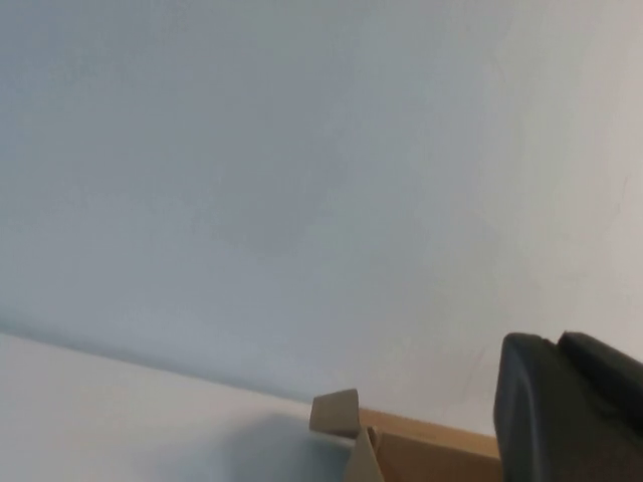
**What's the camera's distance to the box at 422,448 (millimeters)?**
That's 612 mm.

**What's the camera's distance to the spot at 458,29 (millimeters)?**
That's 721 mm.

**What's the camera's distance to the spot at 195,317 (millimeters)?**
That's 836 mm.

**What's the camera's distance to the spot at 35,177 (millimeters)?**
That's 761 mm.

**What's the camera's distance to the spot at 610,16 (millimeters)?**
That's 720 mm.

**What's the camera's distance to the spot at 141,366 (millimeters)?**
That's 828 mm.

